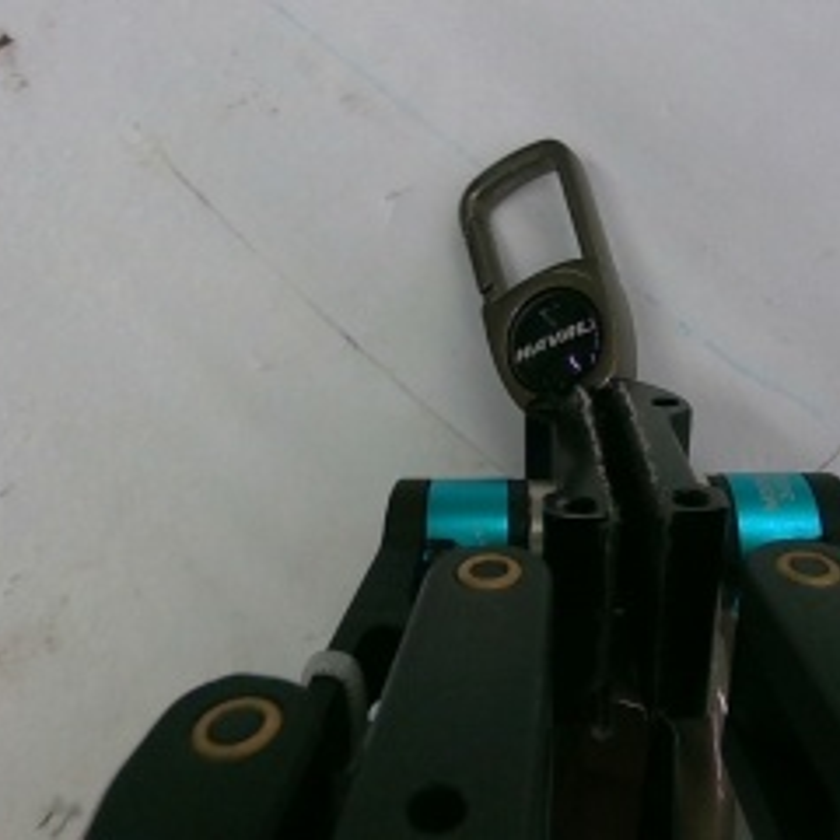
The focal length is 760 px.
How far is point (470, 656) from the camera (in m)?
0.06
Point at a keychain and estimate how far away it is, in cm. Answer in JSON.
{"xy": [544, 278], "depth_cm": 9.6}
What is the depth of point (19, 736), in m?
0.14
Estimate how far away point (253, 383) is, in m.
0.13
